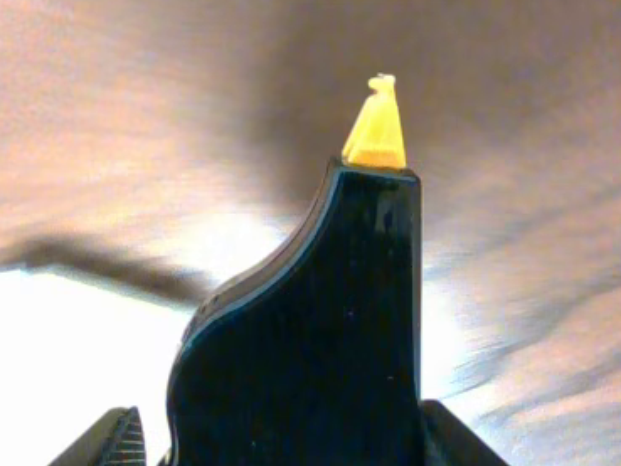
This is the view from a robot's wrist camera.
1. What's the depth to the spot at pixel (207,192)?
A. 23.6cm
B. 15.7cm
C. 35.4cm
B. 15.7cm
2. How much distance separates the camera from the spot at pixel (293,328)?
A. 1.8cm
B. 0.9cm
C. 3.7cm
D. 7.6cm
D. 7.6cm
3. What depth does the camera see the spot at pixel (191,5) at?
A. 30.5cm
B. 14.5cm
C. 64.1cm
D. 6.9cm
B. 14.5cm
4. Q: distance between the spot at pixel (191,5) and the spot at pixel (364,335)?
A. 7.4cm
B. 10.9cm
B. 10.9cm
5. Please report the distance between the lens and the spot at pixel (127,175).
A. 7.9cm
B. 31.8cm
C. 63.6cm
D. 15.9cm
D. 15.9cm
